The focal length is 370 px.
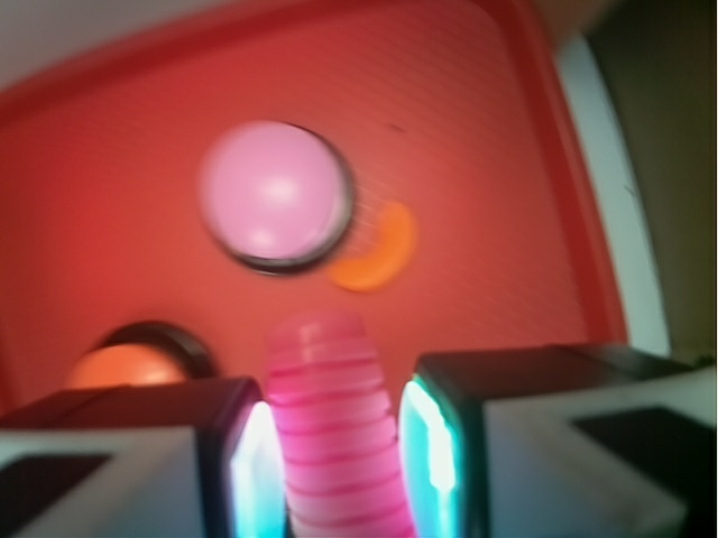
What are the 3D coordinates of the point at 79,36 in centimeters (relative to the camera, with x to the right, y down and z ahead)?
(-15.6, -14.2, 20.1)

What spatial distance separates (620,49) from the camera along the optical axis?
0.643ft

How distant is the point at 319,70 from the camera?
21.5cm

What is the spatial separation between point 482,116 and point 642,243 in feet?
0.43

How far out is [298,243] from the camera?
0.607ft

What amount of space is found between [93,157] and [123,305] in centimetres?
9.4

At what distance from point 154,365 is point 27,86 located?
19.2cm

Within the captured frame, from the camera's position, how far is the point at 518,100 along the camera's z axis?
0.21 metres

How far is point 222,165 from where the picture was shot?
182 millimetres

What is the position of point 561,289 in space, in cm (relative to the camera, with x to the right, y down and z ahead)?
(13.4, 0.9, 21.9)

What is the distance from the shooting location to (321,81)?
0.707 feet

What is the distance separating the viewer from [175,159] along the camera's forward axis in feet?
0.72

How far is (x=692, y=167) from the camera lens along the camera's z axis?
0.18m

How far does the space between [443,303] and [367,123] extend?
11.5 cm

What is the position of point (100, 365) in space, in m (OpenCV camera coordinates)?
(-0.125, 0.048, 0.185)

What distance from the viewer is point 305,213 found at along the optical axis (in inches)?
7.20

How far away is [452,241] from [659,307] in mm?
146

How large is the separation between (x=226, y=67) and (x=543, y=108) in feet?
0.62
